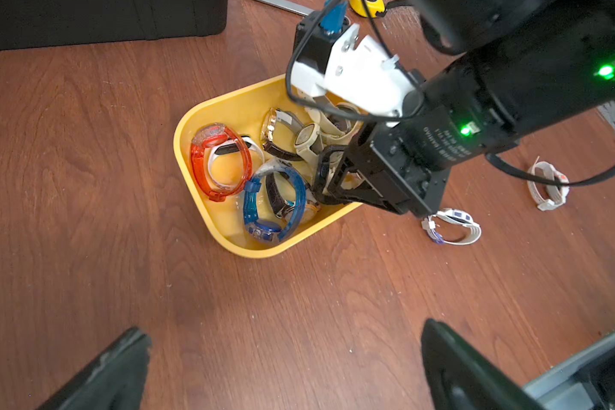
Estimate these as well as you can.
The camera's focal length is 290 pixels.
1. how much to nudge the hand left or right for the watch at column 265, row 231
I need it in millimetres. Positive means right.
-26
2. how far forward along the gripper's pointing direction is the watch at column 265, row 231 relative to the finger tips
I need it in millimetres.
178
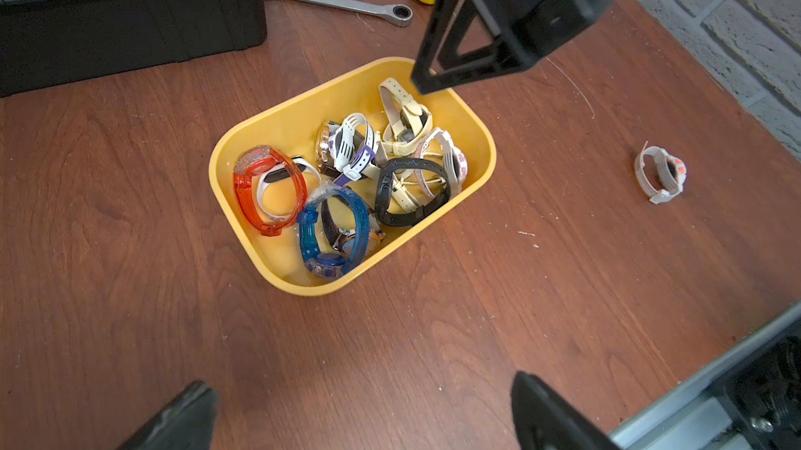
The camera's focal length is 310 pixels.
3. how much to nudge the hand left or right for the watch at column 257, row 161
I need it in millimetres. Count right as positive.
-100
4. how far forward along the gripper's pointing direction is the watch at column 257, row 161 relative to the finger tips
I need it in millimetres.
207
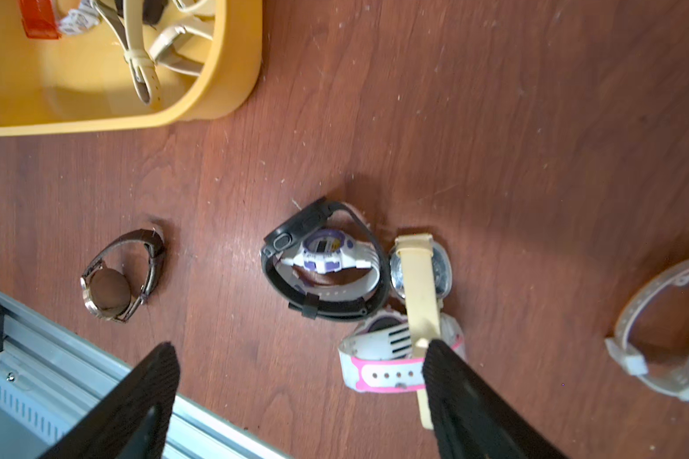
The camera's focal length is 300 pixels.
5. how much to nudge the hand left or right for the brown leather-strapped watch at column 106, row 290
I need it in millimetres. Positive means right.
-160
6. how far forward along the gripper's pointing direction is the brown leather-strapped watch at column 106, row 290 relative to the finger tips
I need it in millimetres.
116
